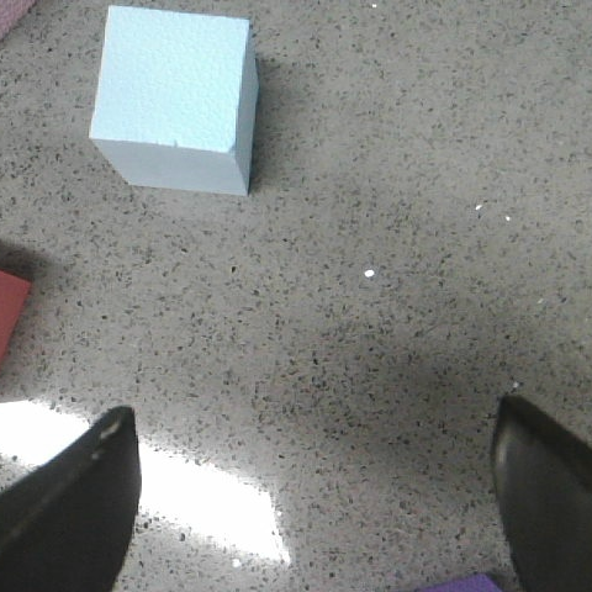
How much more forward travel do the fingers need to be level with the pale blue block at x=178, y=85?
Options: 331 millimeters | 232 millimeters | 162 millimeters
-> 162 millimeters
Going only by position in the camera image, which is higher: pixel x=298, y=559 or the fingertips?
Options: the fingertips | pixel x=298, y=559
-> the fingertips
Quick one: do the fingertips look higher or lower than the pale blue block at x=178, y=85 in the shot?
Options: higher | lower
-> lower
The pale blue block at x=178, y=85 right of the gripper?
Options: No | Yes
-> No
